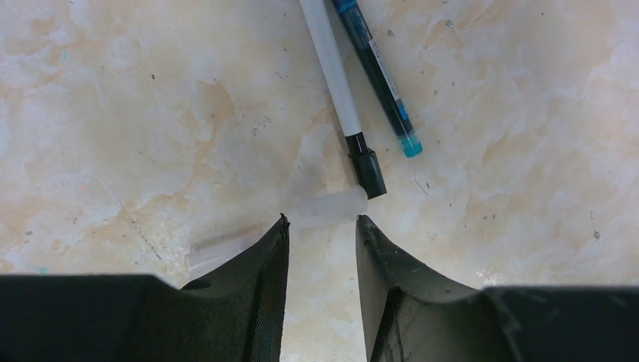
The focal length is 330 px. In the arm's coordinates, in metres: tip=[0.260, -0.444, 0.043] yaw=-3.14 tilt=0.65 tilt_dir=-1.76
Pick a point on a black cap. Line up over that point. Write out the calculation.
Black cap: at (365, 162)
Spot straight below the gripper: (317, 206)
Offset right in the image ≈ 0.021 m
Offset up in the image ≈ 0.026 m
Image right, in the arm's axes = (cos(yaw), sin(yaw)) = (cos(-3.14), sin(-3.14)) = (-1.000, -0.002)
Image up, in the arm's axes = (-sin(yaw), cos(yaw)) = (0.002, -1.000)
Move = offset right × image right + offset up × image up = 0.021 × (-1.000, -0.002) + 0.026 × (0.002, -1.000) = (-0.021, -0.026) m
Target = tip + move = (0.260, -0.444) + (-0.021, -0.026) = (0.239, -0.470) m
Distance to move = √((-0.021)² + (-0.026)²) = 0.033 m
Lined up to begin with (within 0.02 m)? 0.033 ≥ 0.02, so no
